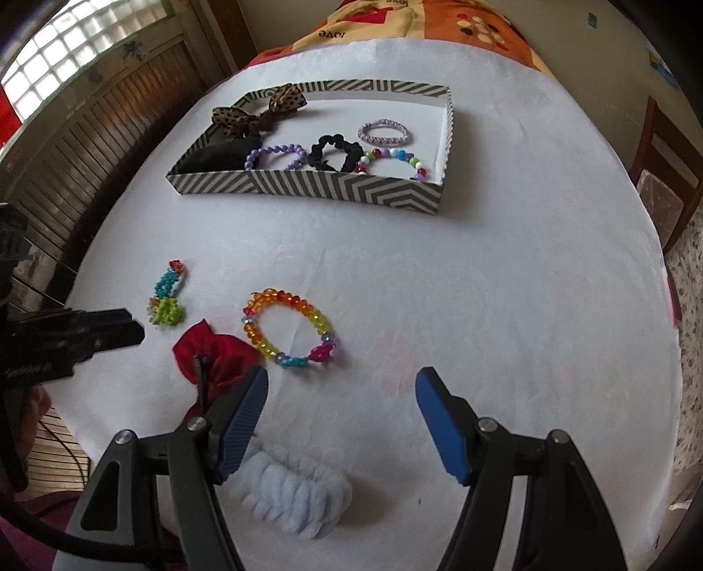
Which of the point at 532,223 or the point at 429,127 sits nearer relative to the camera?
the point at 532,223

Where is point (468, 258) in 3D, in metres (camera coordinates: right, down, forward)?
(0.101, -0.033, 0.193)

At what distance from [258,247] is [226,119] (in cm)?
24.1

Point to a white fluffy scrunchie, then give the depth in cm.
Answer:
(289,488), 11.5 cm

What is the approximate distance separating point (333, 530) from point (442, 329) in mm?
160

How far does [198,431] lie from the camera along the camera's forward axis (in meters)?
0.068

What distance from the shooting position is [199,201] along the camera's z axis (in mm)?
279

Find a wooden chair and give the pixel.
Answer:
(667, 175)

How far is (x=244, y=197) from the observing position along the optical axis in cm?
26.2

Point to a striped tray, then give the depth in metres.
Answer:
[308,187], 0.229 metres

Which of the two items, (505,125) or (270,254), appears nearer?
(270,254)

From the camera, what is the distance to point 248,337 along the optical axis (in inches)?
7.72

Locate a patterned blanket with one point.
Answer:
[422, 22]

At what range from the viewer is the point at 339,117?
300 mm

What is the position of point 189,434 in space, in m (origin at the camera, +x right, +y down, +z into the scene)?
(-0.046, 0.041, 0.066)

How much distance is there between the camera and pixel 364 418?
0.161 meters

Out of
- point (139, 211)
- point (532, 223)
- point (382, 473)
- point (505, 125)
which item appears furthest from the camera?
point (139, 211)

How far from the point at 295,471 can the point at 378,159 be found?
0.280m

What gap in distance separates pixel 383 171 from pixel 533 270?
16.7 centimetres

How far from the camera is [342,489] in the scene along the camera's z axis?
11.9 centimetres

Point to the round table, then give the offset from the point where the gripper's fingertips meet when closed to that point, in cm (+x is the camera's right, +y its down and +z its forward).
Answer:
(482, 286), offset (10.6, -4.7, 5.3)

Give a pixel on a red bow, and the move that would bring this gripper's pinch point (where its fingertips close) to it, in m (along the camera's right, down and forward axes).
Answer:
(215, 357), offset (-0.093, 0.006, 0.053)

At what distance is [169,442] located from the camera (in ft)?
0.199
